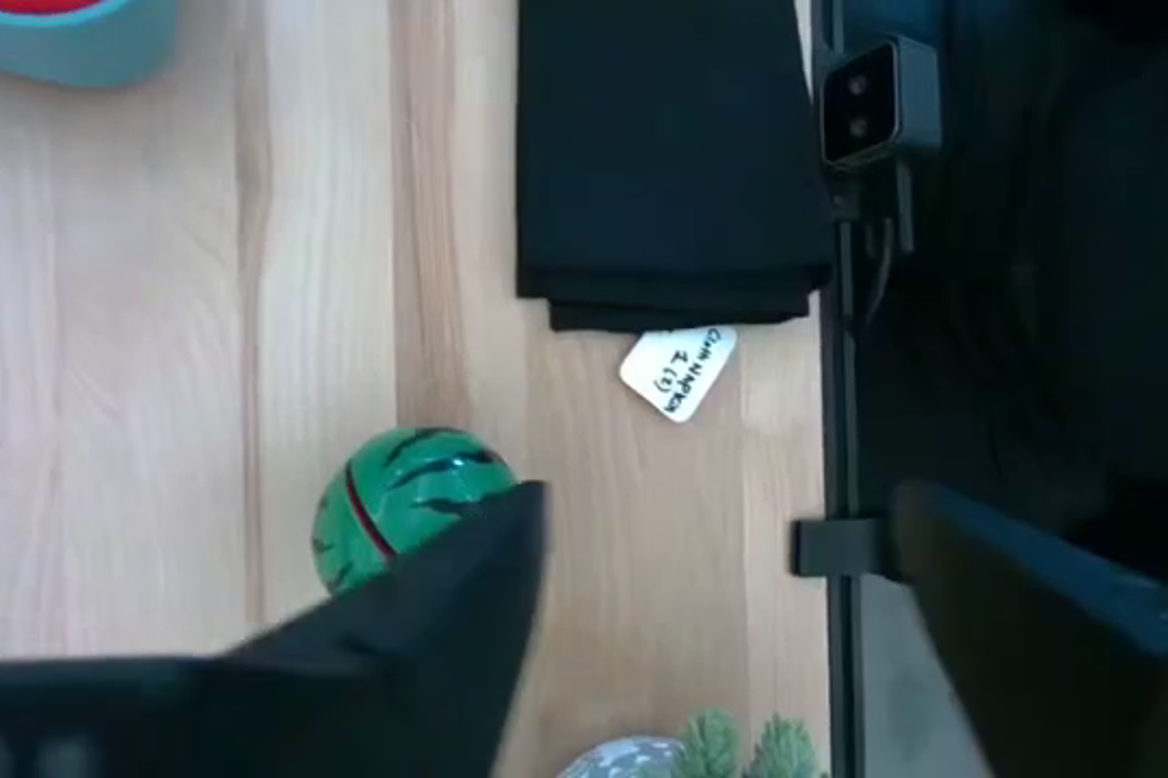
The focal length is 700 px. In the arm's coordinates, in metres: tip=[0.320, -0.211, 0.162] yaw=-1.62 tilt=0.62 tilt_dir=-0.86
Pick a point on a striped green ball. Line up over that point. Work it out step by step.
Striped green ball: pixel (407, 508)
Where the gripper would land: (489, 474)
Offset right in the image ≈ -0.035 m
Offset up in the image ≈ -0.006 m
Image right, in the arm's axes = (cos(yaw), sin(yaw)) = (cos(-1.62), sin(-1.62)) = (-0.049, -0.999)
Image up, in the arm's axes = (-sin(yaw), cos(yaw)) = (0.999, -0.049)
Move = offset right × image right + offset up × image up = -0.035 × (-0.049, -0.999) + (-0.006) × (0.999, -0.049) = (-0.004, 0.035) m
Target = tip + move = (0.320, -0.211) + (-0.004, 0.035) = (0.316, -0.176) m
Length of the move = √((-0.004)² + 0.035²) = 0.035 m
Lined up to begin with (within 0.02 m)? 0.035 ≥ 0.02, so no
